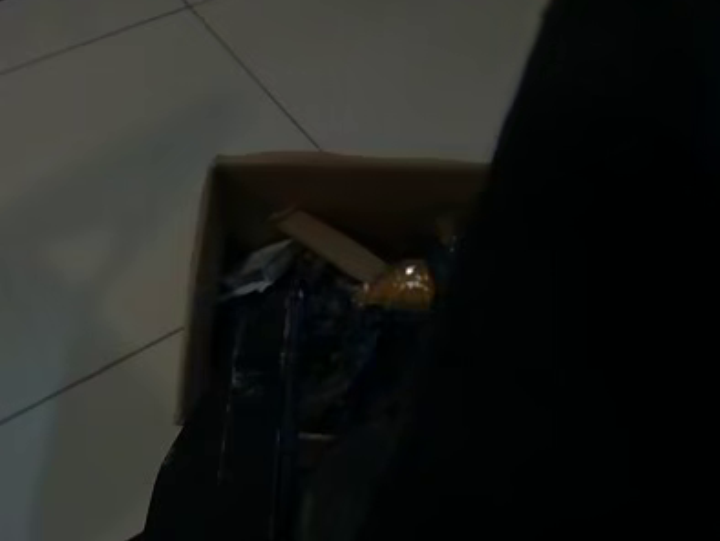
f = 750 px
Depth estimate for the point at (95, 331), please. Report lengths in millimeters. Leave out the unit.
726

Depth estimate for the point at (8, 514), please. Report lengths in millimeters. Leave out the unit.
630

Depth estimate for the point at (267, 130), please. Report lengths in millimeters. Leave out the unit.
874

